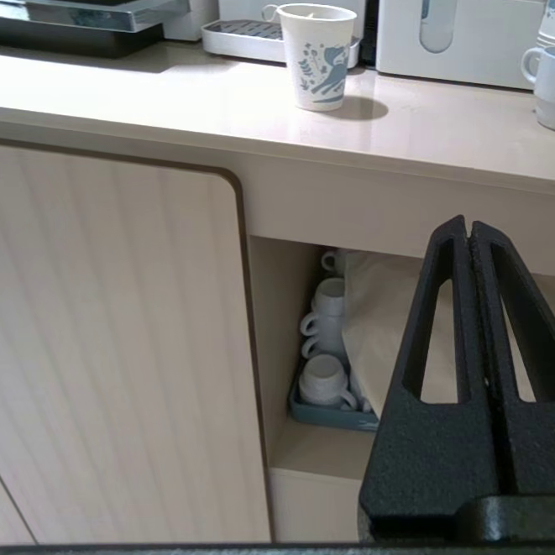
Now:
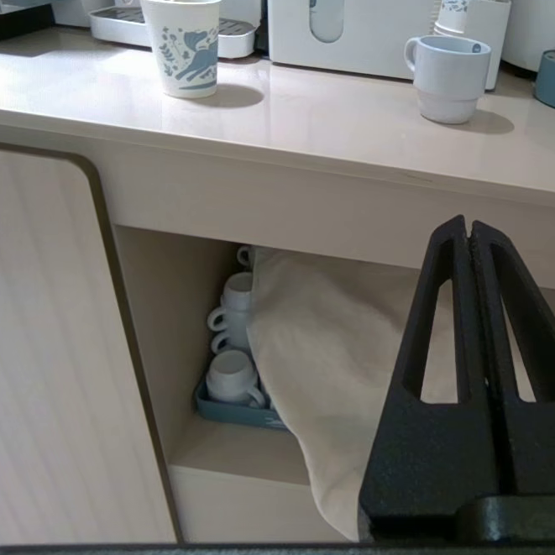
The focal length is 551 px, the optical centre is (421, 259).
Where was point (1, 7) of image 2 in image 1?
[134, 26]
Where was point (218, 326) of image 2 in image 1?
[309, 331]
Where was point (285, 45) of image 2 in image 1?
[394, 56]
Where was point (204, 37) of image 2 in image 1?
[341, 51]
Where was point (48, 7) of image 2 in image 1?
[161, 23]
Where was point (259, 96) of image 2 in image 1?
[384, 108]
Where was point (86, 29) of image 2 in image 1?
[195, 43]
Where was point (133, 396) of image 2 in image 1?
[248, 401]
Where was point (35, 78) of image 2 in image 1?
[171, 93]
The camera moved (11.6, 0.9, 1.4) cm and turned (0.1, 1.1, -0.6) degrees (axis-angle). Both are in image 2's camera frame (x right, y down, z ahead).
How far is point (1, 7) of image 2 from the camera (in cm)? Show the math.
In image 1: (134, 26)
Lens distortion: small
Corrected for the turn = (134, 26) rotated by (-0.1, -1.1, 0.6) degrees = (123, 22)
Disparity in x = 123 − 1 = 122 px
Pixels from centre = 123 − 421 = -298 px
Depth = (focal length × move right − pixels from centre × move ahead) / disparity = (551 × 11.6 − (-298) × 1.4) / 122 = (6391.6 − (-417.2)) / 122 = 6808.8 / 122 = 55.8 cm
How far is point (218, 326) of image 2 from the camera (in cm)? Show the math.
In image 1: (309, 331)
Lens distortion: small
Corrected for the turn = (309, 331) rotated by (-0.1, -1.1, 0.6) degrees = (297, 331)
Disparity in x = 297 − 218 = 79 px
Pixels from centre = 297 − 421 = -124 px
Depth = (focal length × move right − pixels from centre × move ahead) / disparity = (551 × 11.6 − (-124) × 1.4) / 79 = (6391.6 − (-173.6)) / 79 = 6565.2 / 79 = 83.1 cm
